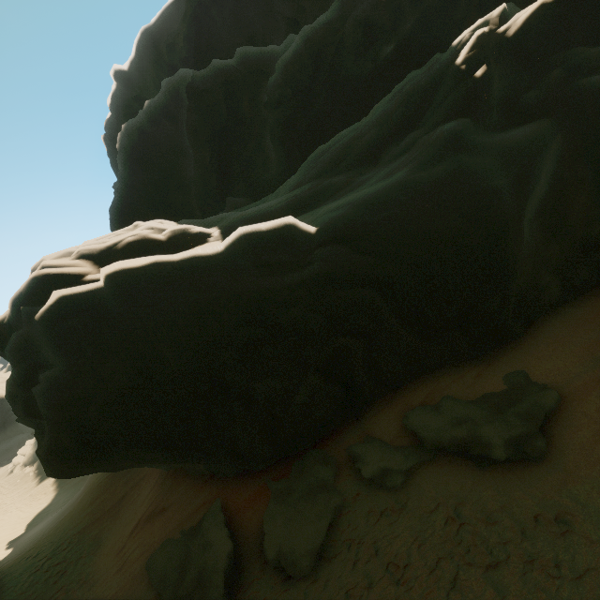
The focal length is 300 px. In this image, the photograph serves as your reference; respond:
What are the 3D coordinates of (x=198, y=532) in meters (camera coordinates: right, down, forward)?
(-3.09, 7.04, 9.10)

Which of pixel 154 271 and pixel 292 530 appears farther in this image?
pixel 292 530

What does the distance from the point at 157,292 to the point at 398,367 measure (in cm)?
759

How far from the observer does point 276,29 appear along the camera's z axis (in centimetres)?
3888

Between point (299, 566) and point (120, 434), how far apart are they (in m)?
5.78

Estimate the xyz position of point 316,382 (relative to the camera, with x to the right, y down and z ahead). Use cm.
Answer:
(52, 263, 949)

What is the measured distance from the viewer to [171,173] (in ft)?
82.8

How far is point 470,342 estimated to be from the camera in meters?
9.12

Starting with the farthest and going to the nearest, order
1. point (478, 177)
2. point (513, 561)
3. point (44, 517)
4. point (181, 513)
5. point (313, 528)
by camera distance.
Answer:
point (44, 517), point (181, 513), point (313, 528), point (478, 177), point (513, 561)

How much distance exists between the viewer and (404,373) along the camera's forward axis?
9.91 m

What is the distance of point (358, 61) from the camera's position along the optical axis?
1855 centimetres

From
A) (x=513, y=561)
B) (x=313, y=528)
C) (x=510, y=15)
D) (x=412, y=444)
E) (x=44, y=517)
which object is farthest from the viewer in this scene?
(x=44, y=517)

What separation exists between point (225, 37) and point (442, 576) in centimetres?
5082

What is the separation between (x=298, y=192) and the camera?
37.8ft

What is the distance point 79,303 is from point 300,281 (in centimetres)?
599

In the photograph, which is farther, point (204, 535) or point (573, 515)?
point (204, 535)

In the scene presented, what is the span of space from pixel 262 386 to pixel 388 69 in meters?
19.4

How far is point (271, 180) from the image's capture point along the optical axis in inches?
876

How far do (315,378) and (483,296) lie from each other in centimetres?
531

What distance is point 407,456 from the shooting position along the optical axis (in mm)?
8531

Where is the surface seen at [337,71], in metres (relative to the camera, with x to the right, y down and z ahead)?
(2.41, -14.86, 19.53)

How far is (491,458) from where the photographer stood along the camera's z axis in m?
7.20
